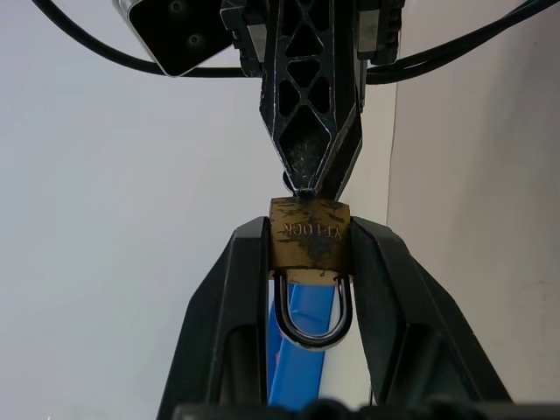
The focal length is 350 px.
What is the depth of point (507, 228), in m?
0.20
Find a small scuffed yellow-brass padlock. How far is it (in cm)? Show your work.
Pixel: (311, 253)
Opposite edges: (311, 199), (311, 283)
Apparent span = 283 - 199 = 84 px
Real span: about 2.3 cm
Distance = focal length * real span / apparent span = 350 * 2.3 / 84 = 9.6 cm
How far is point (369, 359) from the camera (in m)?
0.08
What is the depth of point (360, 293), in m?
0.09
